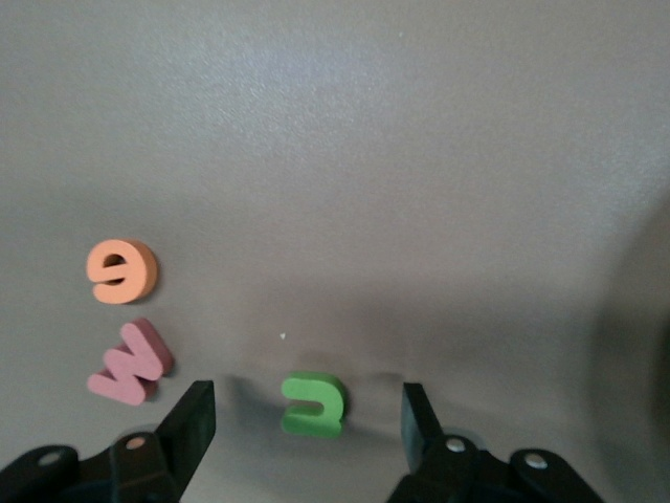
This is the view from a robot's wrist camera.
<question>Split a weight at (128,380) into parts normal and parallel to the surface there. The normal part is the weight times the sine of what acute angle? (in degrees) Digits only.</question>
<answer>88</answer>
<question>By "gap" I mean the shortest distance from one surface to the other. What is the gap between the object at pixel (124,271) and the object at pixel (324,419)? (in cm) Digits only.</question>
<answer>6.4</answer>
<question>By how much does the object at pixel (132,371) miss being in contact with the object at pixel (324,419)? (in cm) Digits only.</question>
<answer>4.7</answer>
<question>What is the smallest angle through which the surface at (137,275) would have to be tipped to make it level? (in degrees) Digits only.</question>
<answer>5</answer>
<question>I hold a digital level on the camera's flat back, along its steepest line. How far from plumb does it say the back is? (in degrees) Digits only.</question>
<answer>81</answer>
